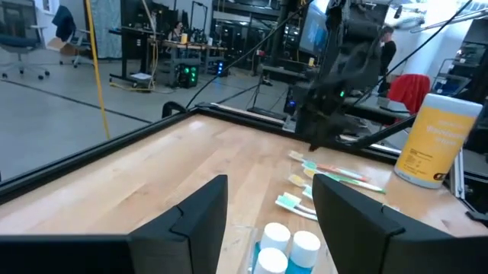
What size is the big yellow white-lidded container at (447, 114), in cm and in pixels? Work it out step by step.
True size ≈ 20.9 cm
Edge pixels: (417, 184), (455, 99)
Size in pixels = √((455 − 417)² + (184 − 99)²) = 93 px
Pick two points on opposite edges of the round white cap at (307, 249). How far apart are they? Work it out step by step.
True size ≈ 2.2 cm
Edge pixels: (292, 246), (318, 252)
Size in pixels = √((318 − 292)² + (252 − 246)²) = 27 px
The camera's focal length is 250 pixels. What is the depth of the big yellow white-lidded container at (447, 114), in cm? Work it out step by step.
Depth = focal length × true size ÷ size in pixels = 250 × 20.9 ÷ 93 = 56.2 cm
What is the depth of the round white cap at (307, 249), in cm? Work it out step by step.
Depth = focal length × true size ÷ size in pixels = 250 × 2.2 ÷ 27 = 20.4 cm
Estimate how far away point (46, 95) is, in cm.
324.0
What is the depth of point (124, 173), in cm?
41.9
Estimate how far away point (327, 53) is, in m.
0.683
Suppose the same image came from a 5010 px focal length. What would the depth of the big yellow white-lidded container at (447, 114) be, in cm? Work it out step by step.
Depth = focal length × true size ÷ size in pixels = 5010 × 20.9 ÷ 93 = 1125.9 cm
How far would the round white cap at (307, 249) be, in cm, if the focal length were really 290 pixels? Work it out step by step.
Depth = focal length × true size ÷ size in pixels = 290 × 2.2 ÷ 27 = 23.6 cm
